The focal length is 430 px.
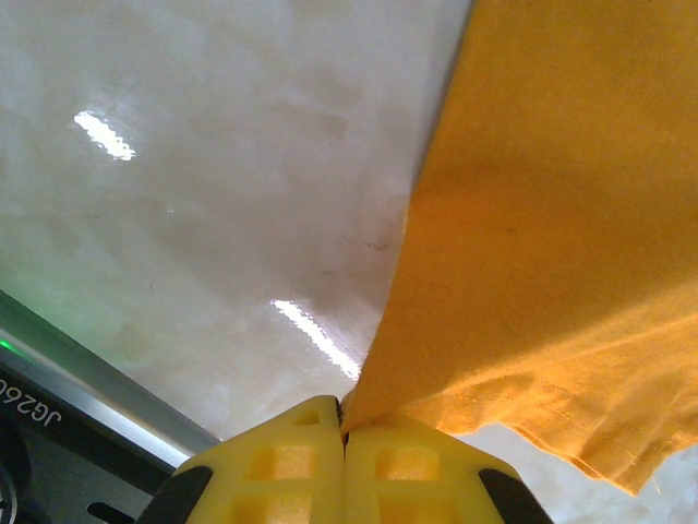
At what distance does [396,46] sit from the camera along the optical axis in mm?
94

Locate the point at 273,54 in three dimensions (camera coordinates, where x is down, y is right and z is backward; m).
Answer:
(-0.045, -0.015, -0.091)

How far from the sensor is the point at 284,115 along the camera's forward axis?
3.82 inches

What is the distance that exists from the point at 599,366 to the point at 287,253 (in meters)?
0.108

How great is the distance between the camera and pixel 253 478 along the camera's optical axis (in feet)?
0.215

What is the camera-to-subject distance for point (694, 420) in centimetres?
15.7

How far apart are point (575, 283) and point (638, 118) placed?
0.147 ft

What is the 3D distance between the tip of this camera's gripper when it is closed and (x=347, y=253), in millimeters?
42

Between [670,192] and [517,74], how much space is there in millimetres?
56

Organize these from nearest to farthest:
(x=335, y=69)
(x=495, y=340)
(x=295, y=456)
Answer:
(x=295, y=456) → (x=335, y=69) → (x=495, y=340)

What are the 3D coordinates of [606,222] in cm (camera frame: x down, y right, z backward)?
(-1.2, 7.2, -11.6)

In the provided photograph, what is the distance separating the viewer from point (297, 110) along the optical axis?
0.097 meters

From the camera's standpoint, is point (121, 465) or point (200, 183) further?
point (121, 465)

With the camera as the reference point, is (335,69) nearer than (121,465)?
Yes

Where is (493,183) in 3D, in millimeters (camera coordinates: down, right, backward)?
(-21, 39, -110)

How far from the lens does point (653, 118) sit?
10.9cm

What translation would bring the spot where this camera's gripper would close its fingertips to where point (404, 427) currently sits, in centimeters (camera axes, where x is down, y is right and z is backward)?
(-0.5, 1.0, 1.6)

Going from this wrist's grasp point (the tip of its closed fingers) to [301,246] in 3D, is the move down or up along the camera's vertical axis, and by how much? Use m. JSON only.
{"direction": "up", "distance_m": 0.039}

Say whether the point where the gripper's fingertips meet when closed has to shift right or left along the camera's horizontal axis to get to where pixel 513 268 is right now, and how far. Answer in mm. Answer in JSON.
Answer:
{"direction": "right", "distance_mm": 45}

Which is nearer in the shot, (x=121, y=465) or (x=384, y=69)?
(x=384, y=69)

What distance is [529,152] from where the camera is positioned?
10.8 cm

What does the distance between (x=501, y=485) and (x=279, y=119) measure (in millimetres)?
83

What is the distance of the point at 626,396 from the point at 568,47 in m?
0.117

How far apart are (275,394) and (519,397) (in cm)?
7.7

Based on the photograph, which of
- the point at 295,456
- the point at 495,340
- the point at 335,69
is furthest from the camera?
the point at 495,340

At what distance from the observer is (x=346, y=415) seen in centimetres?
8.1

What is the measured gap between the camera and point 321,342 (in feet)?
0.409
